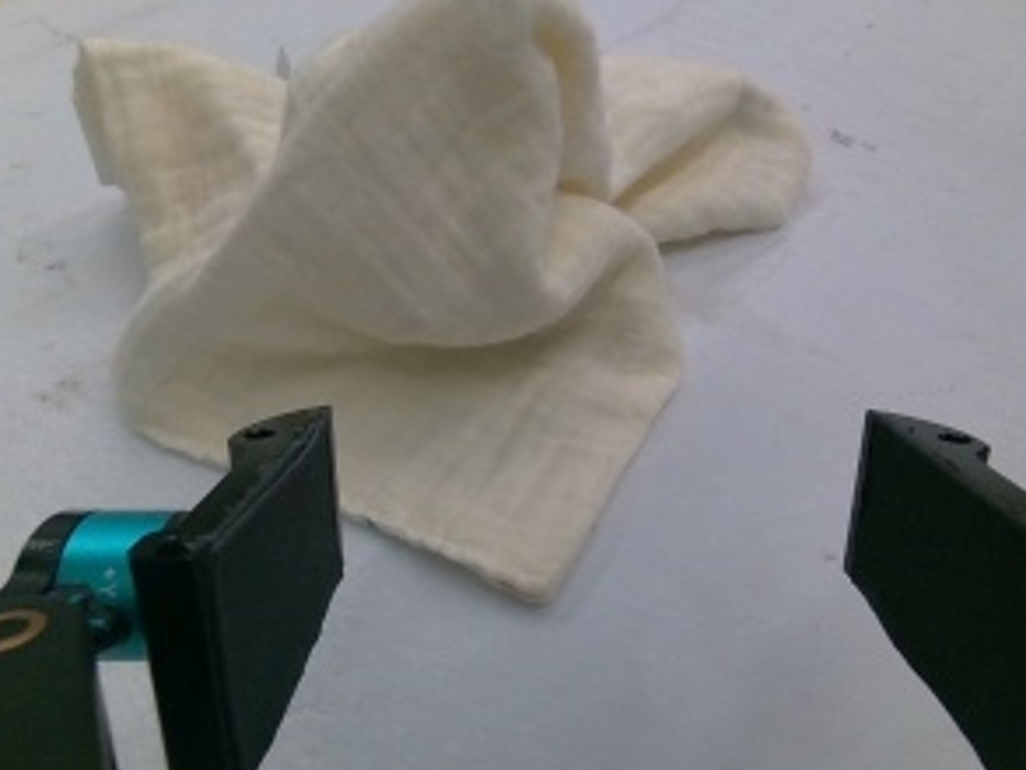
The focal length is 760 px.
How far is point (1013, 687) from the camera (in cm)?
7.0
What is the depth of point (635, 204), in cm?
21.1
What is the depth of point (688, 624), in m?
0.148
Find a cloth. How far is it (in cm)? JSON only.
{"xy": [449, 264], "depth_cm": 15.4}
